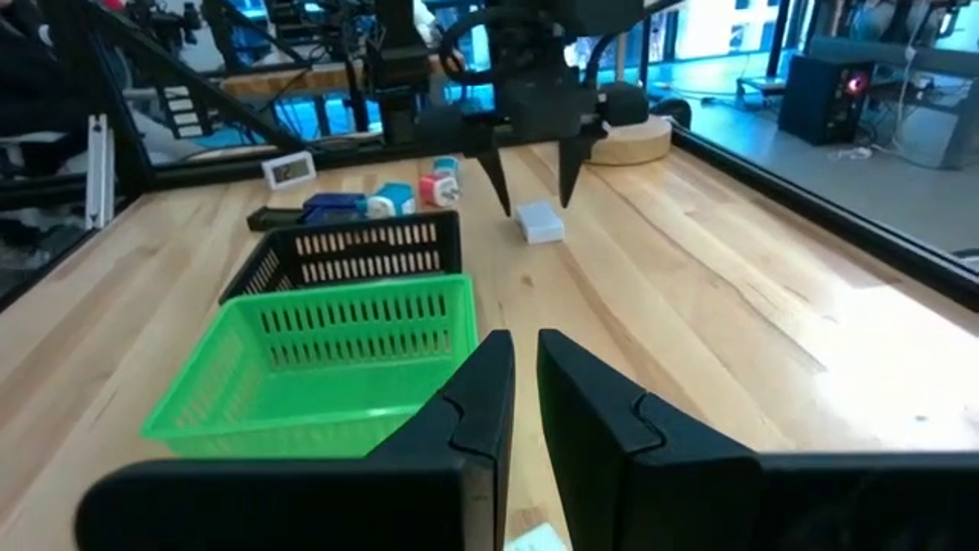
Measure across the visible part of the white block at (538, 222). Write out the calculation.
Real span ≈ 3.8 cm
Opposite edges: (520, 225), (559, 220)
Span in pixels = √((559 - 520)² + (225 - 220)²) = 39 px
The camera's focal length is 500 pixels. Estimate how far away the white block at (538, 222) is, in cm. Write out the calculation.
Depth = focal length × real span / span in pixels = 500 × 3.8 / 39 = 48.7 cm
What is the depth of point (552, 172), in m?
0.63
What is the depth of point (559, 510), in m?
0.23
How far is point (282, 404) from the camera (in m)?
0.30
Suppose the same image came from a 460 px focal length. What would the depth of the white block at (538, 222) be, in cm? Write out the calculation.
Depth = focal length × real span / span in pixels = 460 × 3.8 / 39 = 44.8 cm
